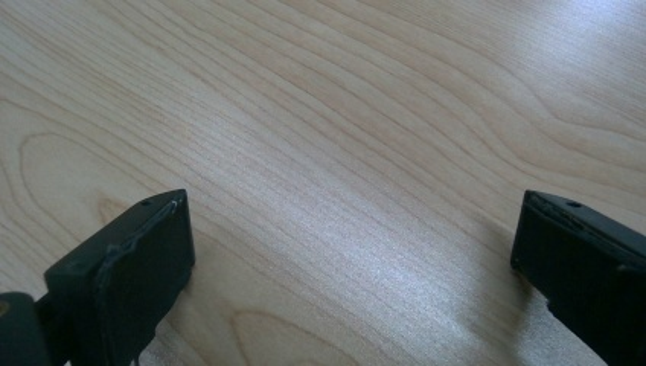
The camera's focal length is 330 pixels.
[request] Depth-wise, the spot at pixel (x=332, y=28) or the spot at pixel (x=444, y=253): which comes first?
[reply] the spot at pixel (x=444, y=253)
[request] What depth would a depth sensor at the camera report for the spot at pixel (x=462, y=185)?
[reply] ~109 millimetres
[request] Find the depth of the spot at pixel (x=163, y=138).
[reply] ~118 millimetres
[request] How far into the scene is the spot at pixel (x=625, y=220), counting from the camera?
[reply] ~103 millimetres
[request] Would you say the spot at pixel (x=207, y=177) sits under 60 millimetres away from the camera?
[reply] no
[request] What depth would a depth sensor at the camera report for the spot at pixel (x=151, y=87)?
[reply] ~128 millimetres
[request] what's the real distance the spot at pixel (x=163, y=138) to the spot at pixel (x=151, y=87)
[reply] ~26 millimetres
